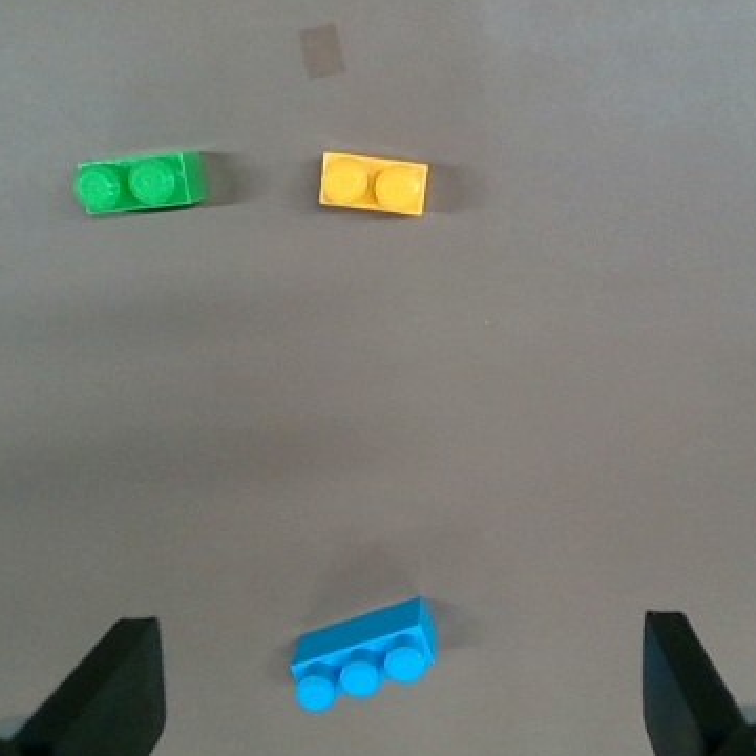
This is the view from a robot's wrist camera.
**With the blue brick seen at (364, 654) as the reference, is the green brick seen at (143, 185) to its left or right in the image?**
left

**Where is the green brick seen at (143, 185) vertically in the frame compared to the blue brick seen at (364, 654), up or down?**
up

